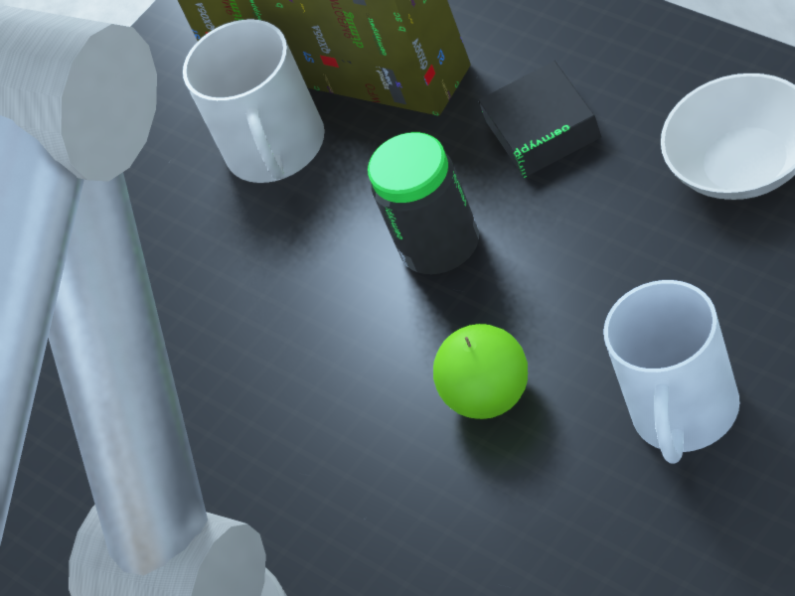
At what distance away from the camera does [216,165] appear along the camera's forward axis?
1972mm

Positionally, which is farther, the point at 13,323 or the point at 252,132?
the point at 252,132

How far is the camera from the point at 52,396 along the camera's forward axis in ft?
6.106

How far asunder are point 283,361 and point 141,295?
402mm

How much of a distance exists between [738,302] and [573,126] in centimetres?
21.9

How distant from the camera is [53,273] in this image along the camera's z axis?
51.61 inches

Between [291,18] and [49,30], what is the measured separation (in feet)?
2.036

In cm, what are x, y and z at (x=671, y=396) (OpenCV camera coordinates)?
(19.3, 7.0, 160.5)

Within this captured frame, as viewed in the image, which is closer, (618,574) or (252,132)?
(618,574)

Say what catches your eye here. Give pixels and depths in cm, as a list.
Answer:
- mug (684, 389): 160.0 cm
- bowl (733, 136): 182.4 cm

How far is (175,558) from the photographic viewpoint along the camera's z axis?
1.530 meters

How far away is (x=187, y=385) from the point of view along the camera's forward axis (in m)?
1.828

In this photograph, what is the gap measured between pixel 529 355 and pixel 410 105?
29.5 centimetres

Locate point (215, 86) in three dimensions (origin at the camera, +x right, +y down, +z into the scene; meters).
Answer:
(-0.156, -0.181, 1.949)

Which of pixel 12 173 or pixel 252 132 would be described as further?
pixel 252 132

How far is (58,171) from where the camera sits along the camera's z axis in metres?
1.314

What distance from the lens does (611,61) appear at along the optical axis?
6.291 feet

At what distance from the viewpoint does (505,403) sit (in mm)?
1693
